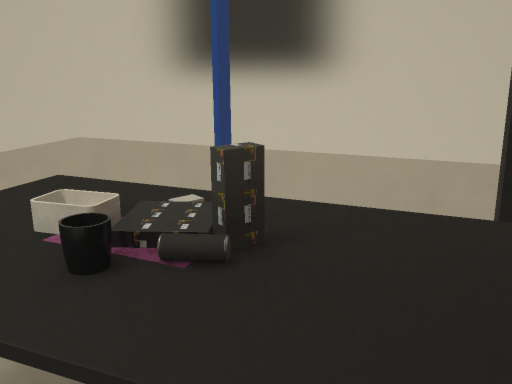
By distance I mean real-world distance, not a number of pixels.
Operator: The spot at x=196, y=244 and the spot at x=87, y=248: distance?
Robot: 8 in.
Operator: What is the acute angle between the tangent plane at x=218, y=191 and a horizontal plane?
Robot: 90°.
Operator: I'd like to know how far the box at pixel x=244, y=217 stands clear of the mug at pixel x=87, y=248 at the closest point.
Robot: 8 in.
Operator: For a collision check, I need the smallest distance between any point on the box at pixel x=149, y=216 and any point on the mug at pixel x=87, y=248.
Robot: 1 in.
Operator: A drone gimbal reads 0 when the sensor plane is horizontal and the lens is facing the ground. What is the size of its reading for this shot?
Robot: 75°.
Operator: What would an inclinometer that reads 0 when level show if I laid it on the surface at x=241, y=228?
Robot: 90°.
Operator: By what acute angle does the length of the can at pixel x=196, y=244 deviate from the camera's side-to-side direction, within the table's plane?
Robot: 5°.
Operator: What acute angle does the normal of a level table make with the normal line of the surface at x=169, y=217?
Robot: 0°.
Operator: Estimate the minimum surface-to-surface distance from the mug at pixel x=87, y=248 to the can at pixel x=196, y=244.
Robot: 3 in.
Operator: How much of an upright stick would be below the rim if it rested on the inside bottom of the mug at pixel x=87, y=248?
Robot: 4 in.
